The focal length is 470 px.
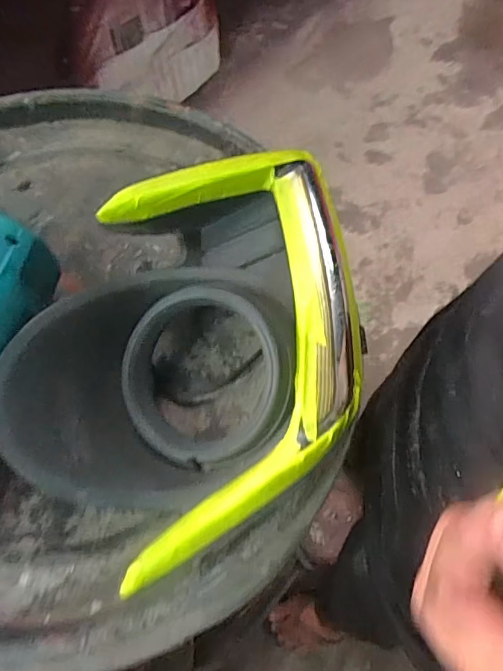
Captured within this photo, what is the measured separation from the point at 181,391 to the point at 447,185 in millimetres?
1556

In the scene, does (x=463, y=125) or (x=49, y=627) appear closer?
(x=49, y=627)

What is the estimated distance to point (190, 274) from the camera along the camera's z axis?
11.76 inches

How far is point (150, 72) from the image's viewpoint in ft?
4.53

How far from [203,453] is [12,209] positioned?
248 mm

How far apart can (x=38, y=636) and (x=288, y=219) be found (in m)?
0.28

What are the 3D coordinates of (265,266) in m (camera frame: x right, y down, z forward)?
(0.009, -0.045, 0.309)

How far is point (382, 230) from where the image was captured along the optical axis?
151.9 cm

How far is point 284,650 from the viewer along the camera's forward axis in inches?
40.20

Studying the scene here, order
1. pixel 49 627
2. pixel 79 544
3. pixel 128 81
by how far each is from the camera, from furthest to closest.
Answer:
pixel 128 81
pixel 79 544
pixel 49 627

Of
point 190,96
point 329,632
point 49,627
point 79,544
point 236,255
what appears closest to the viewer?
point 49,627

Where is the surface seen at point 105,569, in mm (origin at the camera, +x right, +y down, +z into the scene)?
(-83, 133, 267)

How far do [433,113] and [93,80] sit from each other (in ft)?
3.89

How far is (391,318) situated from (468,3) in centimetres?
147.2

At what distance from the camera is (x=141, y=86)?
1.40 metres

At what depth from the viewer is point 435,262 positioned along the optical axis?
147.6 cm

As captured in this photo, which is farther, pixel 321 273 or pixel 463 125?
pixel 463 125

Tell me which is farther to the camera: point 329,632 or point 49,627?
point 329,632

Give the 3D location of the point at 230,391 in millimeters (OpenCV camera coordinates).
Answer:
(-15, 38, 321)

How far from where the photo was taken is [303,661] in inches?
40.18

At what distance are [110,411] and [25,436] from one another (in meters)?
0.05

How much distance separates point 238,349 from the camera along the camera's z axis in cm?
33.4

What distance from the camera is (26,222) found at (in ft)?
1.20
